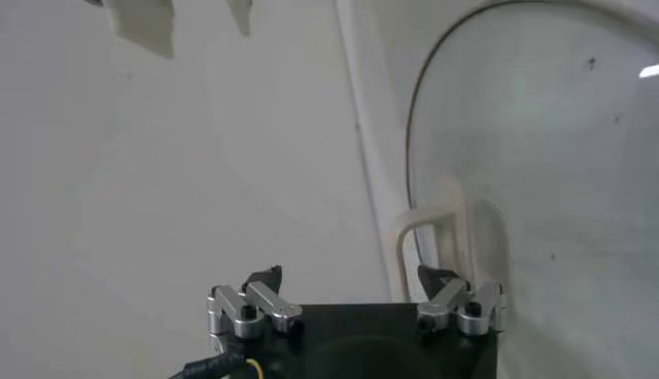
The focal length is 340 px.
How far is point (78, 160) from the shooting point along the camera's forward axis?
1.620 ft

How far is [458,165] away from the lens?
235mm

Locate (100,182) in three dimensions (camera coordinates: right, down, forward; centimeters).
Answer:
(-34.8, -1.5, 50.2)

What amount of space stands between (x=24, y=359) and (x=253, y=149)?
0.488 meters

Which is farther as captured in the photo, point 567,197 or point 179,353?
point 179,353

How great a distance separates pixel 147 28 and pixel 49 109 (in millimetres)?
386

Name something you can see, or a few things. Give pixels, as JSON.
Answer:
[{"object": "handle", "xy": [450, 236]}]

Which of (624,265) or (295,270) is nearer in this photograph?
(624,265)

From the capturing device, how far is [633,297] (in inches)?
4.92

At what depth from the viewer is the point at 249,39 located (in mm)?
496

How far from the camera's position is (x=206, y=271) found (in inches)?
21.14

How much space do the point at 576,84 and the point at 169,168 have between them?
51.0 cm

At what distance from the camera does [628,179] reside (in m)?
0.118

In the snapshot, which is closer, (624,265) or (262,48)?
(624,265)

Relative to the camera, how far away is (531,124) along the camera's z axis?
15.7cm

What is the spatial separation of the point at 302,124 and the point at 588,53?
42.6 centimetres

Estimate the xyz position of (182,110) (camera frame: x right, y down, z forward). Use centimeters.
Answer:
(-22.3, -12.1, 50.0)

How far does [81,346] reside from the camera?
0.535m
